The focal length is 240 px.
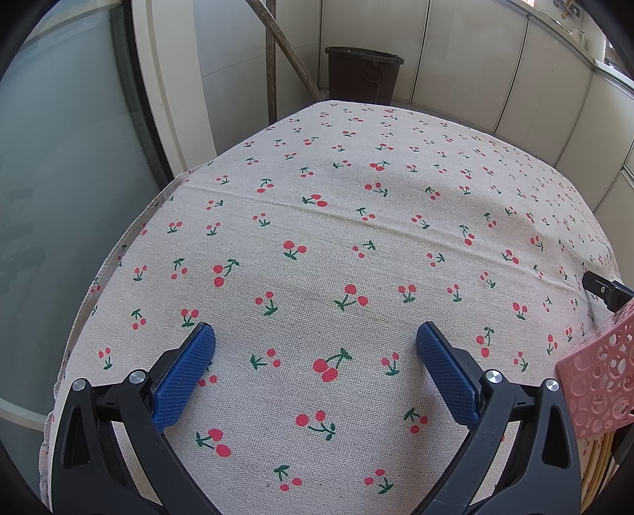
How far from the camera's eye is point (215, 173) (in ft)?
0.56

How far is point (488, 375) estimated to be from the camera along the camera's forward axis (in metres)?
0.06

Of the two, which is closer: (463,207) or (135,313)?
(135,313)

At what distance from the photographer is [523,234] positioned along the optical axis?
0.14 m

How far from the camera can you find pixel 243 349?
0.329 feet

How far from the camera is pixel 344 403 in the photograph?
8.8 centimetres

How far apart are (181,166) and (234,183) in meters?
0.08

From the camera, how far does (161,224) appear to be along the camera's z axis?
14.0 cm

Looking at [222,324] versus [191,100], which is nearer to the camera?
[222,324]

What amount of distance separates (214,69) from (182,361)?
0.45 m

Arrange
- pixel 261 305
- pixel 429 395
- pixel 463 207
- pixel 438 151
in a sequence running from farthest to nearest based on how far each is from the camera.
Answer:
1. pixel 438 151
2. pixel 463 207
3. pixel 261 305
4. pixel 429 395

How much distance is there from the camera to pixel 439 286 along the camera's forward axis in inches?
4.71

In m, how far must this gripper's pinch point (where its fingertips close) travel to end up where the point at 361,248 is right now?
0.05

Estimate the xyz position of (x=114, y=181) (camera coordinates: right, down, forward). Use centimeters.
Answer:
(-17.2, -7.0, 14.8)

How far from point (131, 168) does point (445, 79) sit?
1.02m

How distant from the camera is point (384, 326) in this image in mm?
107

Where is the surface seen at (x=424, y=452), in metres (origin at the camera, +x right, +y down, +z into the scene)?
(0.045, 0.079, 0.073)

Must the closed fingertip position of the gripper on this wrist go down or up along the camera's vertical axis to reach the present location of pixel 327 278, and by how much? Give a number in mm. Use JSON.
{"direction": "up", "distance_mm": 27}

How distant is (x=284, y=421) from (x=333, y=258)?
0.08 meters

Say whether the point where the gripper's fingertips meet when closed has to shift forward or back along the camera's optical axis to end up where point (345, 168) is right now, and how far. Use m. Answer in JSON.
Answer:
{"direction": "forward", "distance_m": 0.045}

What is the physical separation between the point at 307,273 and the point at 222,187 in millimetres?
95

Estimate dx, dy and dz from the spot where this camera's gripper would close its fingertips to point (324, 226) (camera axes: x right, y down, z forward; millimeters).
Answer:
(4, -56, 10)

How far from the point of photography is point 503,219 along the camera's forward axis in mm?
149

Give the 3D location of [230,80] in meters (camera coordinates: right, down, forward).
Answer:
(-0.163, -0.343, 0.347)

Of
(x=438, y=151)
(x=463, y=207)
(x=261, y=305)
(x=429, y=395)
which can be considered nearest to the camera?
(x=429, y=395)

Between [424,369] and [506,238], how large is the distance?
0.12m

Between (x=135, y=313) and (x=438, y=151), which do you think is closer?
(x=135, y=313)
